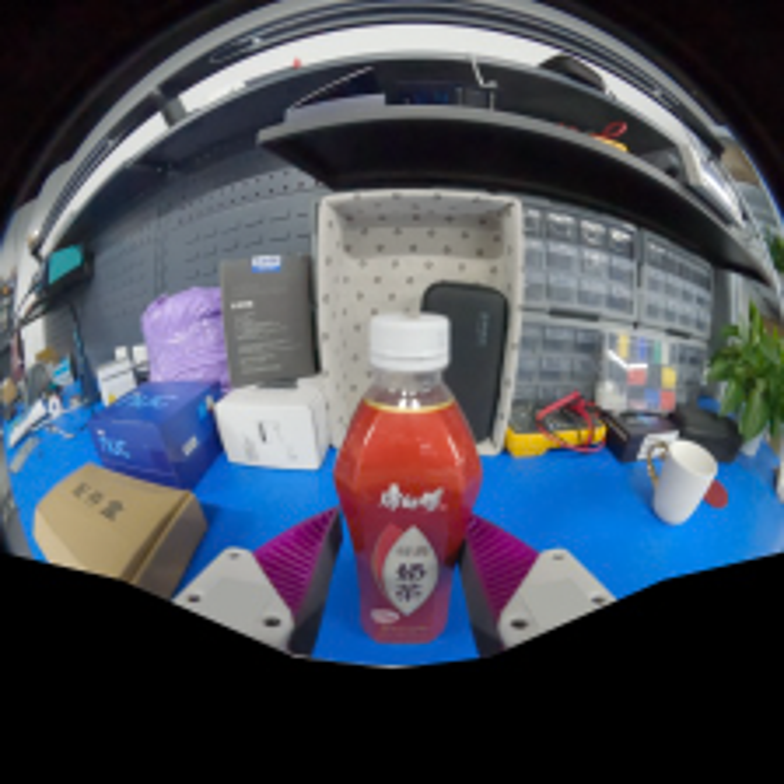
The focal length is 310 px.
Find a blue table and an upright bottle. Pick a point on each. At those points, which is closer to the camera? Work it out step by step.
Blue table: pixel (579, 509), depth ~ 29.5 cm
Upright bottle: pixel (407, 491), depth ~ 11.0 cm
Comparison: 11.0 < 29.5
Answer: upright bottle
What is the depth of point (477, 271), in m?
0.406
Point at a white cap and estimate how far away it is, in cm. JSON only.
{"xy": [411, 344], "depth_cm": 10.8}
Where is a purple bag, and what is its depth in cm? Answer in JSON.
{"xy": [183, 334], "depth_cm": 42.5}
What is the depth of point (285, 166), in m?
0.521
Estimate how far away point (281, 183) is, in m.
0.540
